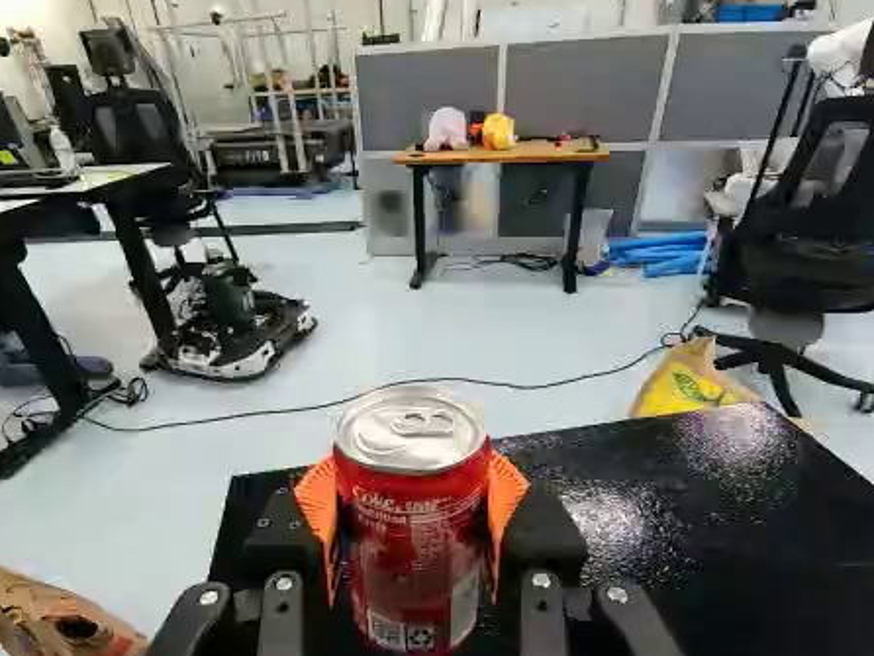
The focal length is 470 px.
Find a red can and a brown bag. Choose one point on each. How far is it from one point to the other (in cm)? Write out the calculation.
Red can: at (410, 447), depth ≈ 16.3 cm
Brown bag: at (79, 653), depth ≈ 79.1 cm
Difference across the image ≈ 71.0 cm
Depth difference = 79.1 - 16.3 = 62.8 cm
Distance = sqrt(difference across the image^2 + depth difference^2) = sqrt(71.0^2 + 62.8^2) = 94.8 cm
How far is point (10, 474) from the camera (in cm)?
158.4
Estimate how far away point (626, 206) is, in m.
2.860
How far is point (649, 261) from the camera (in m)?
2.785
